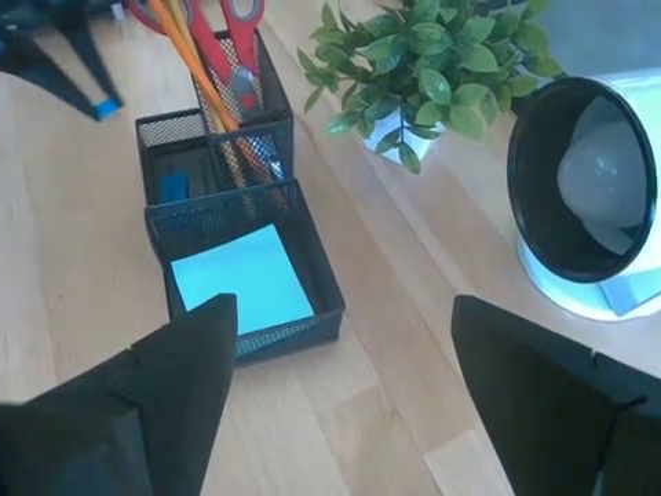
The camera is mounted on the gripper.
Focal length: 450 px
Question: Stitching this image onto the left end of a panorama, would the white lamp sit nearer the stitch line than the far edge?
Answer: yes

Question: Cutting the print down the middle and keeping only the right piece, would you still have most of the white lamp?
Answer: yes

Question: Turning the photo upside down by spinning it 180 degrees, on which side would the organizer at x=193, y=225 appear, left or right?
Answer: right

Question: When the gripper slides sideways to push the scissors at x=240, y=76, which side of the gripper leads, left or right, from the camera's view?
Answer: left

